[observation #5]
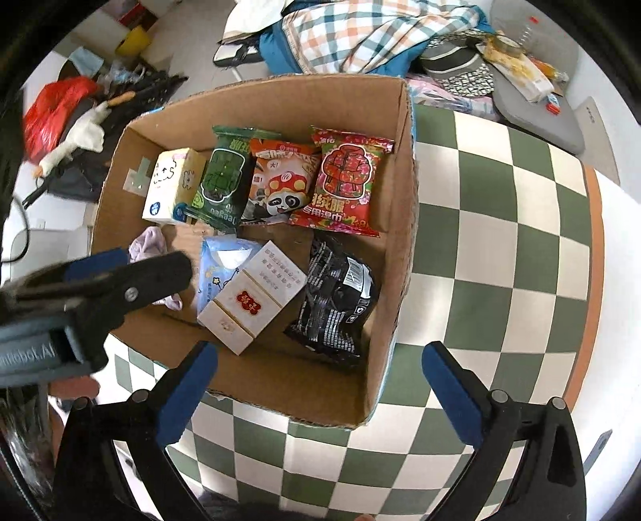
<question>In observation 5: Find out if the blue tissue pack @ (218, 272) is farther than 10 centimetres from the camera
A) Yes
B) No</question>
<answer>A) Yes</answer>
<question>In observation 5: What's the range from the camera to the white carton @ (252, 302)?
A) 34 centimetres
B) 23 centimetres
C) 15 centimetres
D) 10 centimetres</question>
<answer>B) 23 centimetres</answer>
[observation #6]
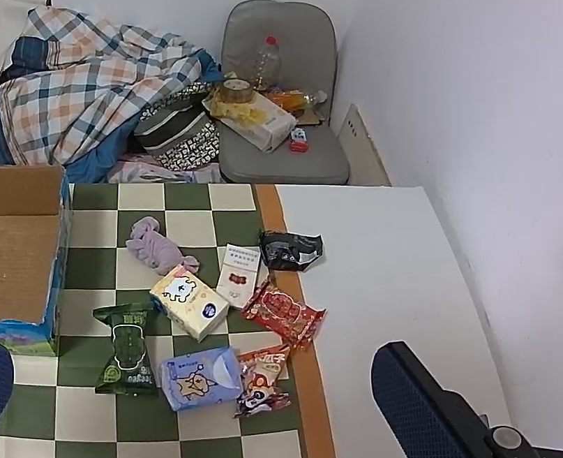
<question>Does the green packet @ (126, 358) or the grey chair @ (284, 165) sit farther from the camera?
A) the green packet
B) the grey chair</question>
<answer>B) the grey chair</answer>
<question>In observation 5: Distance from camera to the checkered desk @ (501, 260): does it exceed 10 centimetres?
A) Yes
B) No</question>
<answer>A) Yes</answer>
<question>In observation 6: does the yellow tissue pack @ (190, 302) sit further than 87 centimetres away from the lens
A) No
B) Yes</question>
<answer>A) No</answer>
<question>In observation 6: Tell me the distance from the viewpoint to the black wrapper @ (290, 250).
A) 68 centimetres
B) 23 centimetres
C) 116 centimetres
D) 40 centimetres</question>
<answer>A) 68 centimetres</answer>
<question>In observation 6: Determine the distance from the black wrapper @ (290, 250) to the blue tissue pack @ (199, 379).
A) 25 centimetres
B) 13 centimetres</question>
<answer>A) 25 centimetres</answer>
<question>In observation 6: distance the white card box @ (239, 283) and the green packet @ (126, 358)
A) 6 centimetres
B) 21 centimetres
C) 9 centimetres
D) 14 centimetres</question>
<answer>B) 21 centimetres</answer>
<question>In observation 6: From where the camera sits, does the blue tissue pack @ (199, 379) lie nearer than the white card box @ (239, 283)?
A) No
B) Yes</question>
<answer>B) Yes</answer>
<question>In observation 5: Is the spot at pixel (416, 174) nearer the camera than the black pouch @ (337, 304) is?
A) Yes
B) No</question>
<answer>A) Yes</answer>
